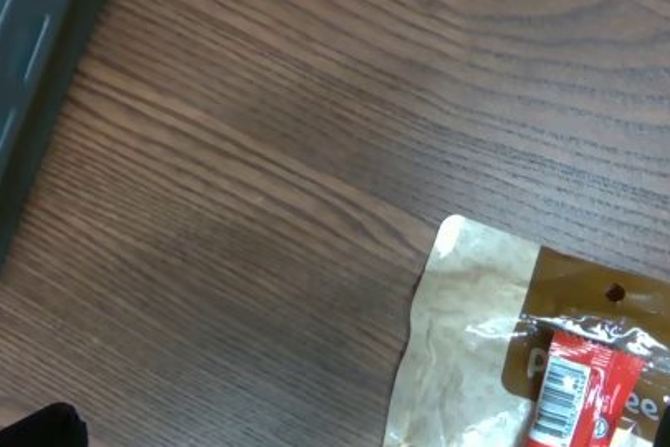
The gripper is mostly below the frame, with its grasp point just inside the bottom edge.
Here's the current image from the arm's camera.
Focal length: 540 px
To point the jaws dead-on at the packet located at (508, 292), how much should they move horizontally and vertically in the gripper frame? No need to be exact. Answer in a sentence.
In the tool frame, pointing the fingers straight at the packet located at (508, 292) calls for a shift of 0.07 metres right and 0.05 metres down.
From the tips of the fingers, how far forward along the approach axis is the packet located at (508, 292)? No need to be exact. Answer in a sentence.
To be level with the packet located at (508, 292), the gripper must still advance 0.13 metres.
